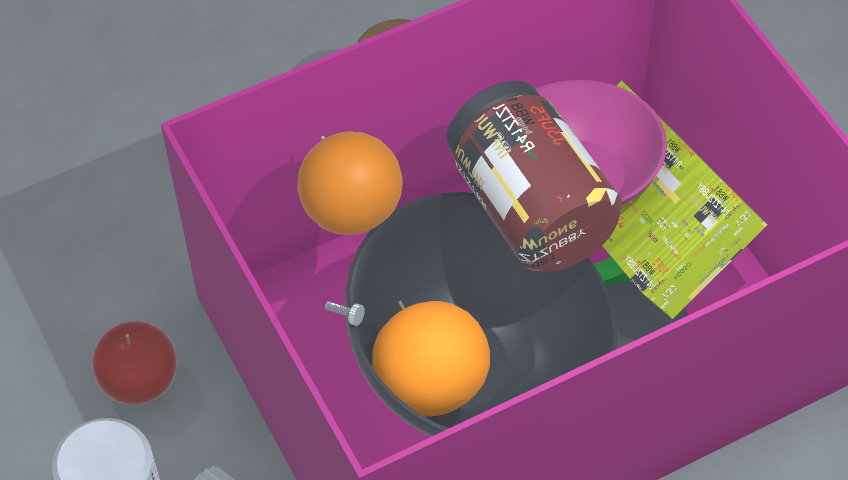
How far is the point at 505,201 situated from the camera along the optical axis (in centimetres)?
127.2

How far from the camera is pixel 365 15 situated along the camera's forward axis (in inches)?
64.10

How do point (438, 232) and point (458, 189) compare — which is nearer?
point (438, 232)

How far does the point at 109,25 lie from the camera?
64.02 inches

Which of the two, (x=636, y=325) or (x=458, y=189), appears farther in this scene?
(x=458, y=189)

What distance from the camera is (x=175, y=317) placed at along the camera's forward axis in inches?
57.65

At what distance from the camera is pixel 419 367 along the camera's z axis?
1.255 meters

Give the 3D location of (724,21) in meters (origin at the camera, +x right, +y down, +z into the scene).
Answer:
(0.214, -0.156, 1.366)

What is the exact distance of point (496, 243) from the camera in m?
1.391

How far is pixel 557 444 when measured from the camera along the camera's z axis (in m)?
1.247

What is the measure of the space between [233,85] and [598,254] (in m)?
0.340

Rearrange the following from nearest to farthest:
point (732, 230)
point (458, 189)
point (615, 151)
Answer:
point (732, 230)
point (615, 151)
point (458, 189)

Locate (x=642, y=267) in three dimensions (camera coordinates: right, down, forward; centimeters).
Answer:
(15.3, 1.9, 134.3)

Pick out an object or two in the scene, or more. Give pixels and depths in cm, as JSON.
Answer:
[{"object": "bolt", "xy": [351, 313], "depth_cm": 127.4}]

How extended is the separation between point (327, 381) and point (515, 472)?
227 millimetres

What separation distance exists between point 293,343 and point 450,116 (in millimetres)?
208

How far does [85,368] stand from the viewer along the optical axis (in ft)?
4.727

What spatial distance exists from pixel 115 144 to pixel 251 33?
15.6 cm
